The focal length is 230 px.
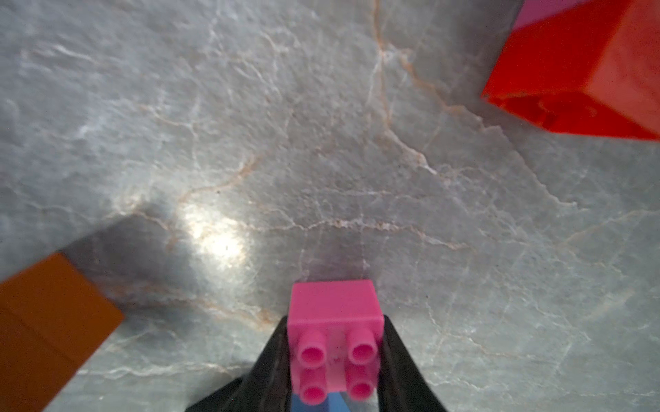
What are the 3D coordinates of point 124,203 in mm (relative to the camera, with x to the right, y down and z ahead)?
(-67, 1, 74)

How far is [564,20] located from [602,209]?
8.2 centimetres

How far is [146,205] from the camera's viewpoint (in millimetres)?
75

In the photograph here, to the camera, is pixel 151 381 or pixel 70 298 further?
pixel 151 381

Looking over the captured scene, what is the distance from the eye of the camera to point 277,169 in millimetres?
76

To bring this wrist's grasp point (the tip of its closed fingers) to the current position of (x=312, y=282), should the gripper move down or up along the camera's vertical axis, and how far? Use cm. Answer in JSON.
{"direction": "up", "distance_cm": 2.0}

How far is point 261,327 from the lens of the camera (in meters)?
0.096

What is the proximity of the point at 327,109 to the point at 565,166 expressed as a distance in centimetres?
9.2

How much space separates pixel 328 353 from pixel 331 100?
0.078 m

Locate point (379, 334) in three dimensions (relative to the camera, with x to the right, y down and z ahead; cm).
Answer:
(1.6, 4.3, 7.9)

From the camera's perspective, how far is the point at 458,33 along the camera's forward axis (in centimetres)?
6.9

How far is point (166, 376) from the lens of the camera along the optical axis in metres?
0.098

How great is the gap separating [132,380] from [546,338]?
0.193 m

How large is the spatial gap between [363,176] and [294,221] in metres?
0.028

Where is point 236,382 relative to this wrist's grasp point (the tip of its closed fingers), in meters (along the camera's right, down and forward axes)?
(-0.043, 0.025, 0.007)

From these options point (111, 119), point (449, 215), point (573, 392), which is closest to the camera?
point (111, 119)

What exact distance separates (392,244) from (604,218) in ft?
0.301

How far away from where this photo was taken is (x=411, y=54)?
69 mm

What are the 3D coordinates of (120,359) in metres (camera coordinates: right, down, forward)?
(-0.086, 0.060, 0.093)

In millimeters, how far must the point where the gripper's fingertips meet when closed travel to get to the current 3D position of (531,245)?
90

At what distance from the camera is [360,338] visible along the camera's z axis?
75 mm

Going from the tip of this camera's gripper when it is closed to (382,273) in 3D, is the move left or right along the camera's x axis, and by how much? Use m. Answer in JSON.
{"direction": "right", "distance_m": 0.020}

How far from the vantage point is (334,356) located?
8.0 cm

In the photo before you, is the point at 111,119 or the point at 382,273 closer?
the point at 111,119

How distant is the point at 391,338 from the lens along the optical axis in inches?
3.16

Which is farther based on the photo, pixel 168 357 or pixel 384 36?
pixel 168 357

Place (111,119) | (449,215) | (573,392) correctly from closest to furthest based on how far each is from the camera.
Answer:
(111,119)
(449,215)
(573,392)
